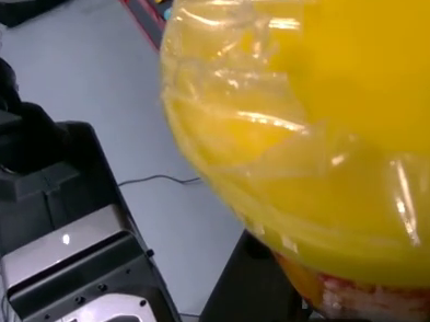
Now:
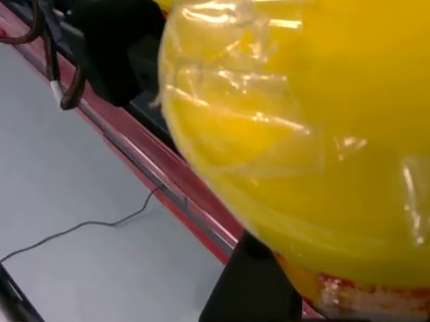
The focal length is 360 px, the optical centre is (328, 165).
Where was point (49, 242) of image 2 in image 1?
[127, 186]
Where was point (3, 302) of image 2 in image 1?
[117, 211]
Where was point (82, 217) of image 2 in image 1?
[158, 169]
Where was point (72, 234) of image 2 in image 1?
[147, 183]
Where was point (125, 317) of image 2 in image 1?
[178, 268]
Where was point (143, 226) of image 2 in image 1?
[209, 189]
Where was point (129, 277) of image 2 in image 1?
[188, 233]
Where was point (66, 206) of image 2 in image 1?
[146, 157]
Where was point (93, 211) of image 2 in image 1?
[168, 166]
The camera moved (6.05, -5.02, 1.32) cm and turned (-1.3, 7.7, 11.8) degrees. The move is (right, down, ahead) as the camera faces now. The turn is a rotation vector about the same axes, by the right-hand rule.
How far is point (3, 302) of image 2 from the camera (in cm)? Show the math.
Same point in image 1: (117, 211)
Lens distortion: small
With the camera's turn undone = (117, 211) rotated by (1.3, -7.7, -11.8) degrees = (62, 258)
Shift in x = 62 - 3 = 59 px
Pixels from centre = 62 - 328 = -266 px
Depth = (focal length * move right - pixels from centre * move ahead) / shift = (360 * 6.05 - (-266) * 1.32) / 59 = (2178 - (-351.12)) / 59 = 2529.12 / 59 = 42.9 cm
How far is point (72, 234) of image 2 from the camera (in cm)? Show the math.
Same point in image 1: (147, 183)
Lens distortion: small
With the camera's turn undone = (147, 183) rotated by (1.3, -7.7, -11.8) degrees = (90, 221)
Shift in x = 90 - 72 = 18 px
Pixels from centre = 90 - 328 = -238 px
Depth = (focal length * move right - pixels from centre * move ahead) / shift = (360 * 6.05 - (-238) * 1.32) / 18 = (2178 - (-314.16)) / 18 = 2492.16 / 18 = 138.5 cm
